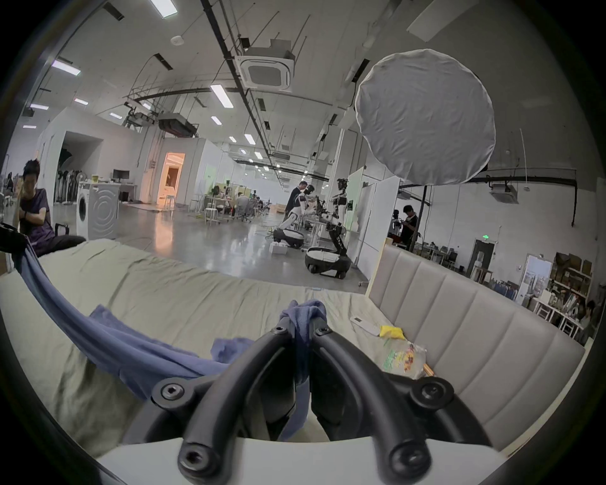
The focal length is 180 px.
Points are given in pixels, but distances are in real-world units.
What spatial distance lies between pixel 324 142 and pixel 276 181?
8.367 ft

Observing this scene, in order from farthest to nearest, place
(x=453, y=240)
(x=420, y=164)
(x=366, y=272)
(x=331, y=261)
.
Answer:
1. (x=453, y=240)
2. (x=366, y=272)
3. (x=331, y=261)
4. (x=420, y=164)

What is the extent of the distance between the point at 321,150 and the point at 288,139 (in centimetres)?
164.7

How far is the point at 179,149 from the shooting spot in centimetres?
540.5

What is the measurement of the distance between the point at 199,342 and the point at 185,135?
7966mm

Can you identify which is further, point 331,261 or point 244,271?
point 331,261

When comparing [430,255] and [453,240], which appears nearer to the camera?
[453,240]

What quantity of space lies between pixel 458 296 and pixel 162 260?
139.6 centimetres

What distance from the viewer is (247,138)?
257.44 inches

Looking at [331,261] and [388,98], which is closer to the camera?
[388,98]

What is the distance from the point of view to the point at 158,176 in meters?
5.355

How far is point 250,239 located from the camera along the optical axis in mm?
4052

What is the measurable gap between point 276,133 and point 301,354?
335.05 inches

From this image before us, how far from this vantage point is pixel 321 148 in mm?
6749

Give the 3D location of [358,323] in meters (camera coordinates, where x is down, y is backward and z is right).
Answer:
(0.356, -0.717, 0.243)

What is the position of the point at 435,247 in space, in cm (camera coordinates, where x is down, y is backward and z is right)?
(20.2, -714.0, 638.9)

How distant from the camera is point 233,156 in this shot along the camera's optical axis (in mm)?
6963

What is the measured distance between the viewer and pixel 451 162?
0.706m

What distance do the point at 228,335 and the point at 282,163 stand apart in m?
7.758

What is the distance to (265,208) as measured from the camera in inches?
267.30

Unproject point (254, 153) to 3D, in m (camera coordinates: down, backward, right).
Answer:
(-3.923, -7.079, -2.148)

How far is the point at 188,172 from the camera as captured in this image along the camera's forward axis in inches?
224.13

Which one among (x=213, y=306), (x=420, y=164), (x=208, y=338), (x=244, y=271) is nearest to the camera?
(x=208, y=338)
